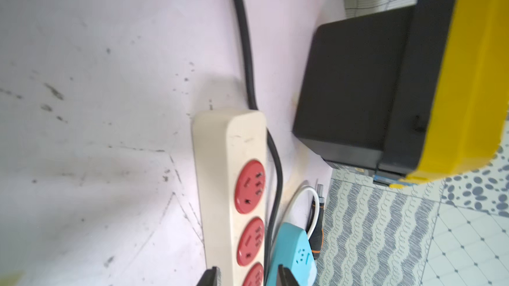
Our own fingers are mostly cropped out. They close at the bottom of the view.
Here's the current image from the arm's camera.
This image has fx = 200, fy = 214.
- How far away from the fingertips is the cream power strip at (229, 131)? Reply in plain English.
- About 0.072 m straight-line.
